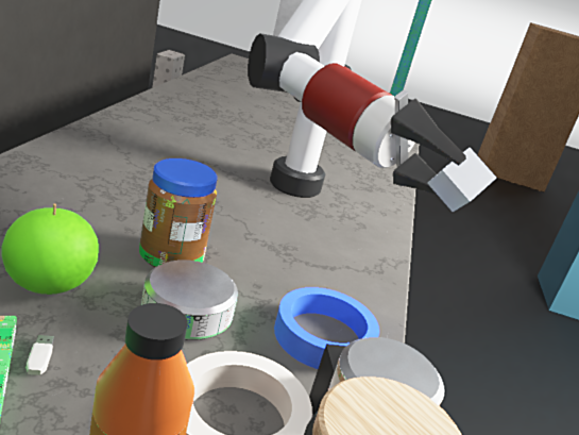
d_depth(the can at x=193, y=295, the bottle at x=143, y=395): 9 inches
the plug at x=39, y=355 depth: 18 inches
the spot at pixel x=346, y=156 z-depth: 42 inches
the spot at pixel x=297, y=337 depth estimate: 21 inches
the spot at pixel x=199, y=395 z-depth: 19 inches
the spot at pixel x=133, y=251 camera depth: 25 inches
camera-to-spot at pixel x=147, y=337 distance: 12 inches
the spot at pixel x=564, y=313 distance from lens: 82 inches
